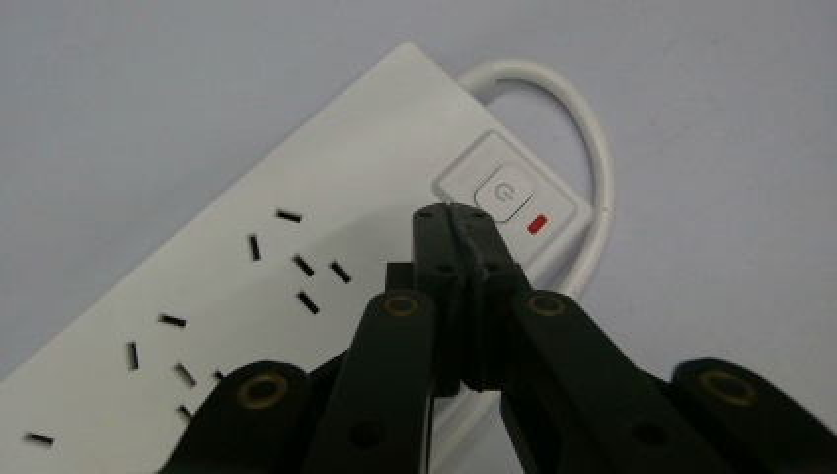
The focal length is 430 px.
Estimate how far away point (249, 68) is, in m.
0.166
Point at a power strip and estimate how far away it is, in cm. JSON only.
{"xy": [251, 291], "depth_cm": 12.4}
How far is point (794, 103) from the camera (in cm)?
17.2
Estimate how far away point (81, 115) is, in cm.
15.9
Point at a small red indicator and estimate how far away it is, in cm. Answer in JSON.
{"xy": [539, 222], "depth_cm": 12.9}
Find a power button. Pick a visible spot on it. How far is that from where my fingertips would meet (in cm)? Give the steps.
Where the fingertips would meet: pixel (456, 244), depth ≈ 11.2 cm
Power button: pixel (504, 192), depth ≈ 13.0 cm
Ahead = object depth - fingertip depth = 13.0 - 11.2 = 1.8 cm
Right of the fingertips ≈ 1.6 cm
Down from the fingertips ≈ -1.6 cm
Total distance = √(ahead² + right² + down²) = √(1.8² + 1.6² + (-1.6)²) = 2.9 cm
